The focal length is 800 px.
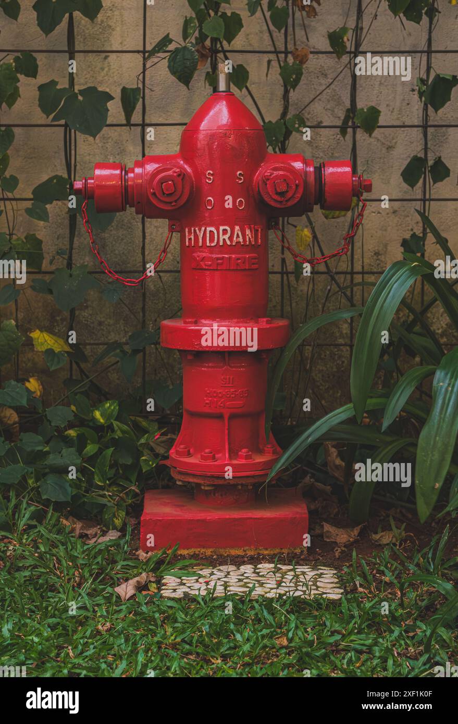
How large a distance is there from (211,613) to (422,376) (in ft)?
2.94

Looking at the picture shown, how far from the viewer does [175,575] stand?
2348mm

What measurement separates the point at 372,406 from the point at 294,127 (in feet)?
3.75

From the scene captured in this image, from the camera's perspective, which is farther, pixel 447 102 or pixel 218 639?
pixel 447 102

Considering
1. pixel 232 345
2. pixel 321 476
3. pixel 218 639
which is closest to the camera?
pixel 218 639

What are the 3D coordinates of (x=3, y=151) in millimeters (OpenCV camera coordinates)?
(-833, -780, 2969)

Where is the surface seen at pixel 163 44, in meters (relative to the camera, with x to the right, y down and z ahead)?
(-0.23, -1.11, 2.81)

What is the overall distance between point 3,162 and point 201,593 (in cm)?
178

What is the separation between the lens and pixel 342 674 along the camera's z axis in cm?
185

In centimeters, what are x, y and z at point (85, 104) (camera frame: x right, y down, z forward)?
(-51, -91, 282)

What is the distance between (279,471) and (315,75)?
1629mm

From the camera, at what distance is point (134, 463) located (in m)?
2.93

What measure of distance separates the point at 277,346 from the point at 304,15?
1514 millimetres

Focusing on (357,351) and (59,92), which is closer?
(357,351)

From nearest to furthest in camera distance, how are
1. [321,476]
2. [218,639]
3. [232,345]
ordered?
[218,639]
[232,345]
[321,476]

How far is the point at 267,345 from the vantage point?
8.40 ft

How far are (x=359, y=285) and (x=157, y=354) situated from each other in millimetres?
972

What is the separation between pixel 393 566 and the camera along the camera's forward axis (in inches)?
93.7

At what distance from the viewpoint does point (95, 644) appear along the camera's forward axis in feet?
6.45

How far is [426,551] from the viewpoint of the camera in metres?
2.49

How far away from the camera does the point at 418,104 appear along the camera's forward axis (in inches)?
128

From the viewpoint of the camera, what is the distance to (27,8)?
3.21 m

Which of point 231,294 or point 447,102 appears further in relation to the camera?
point 447,102
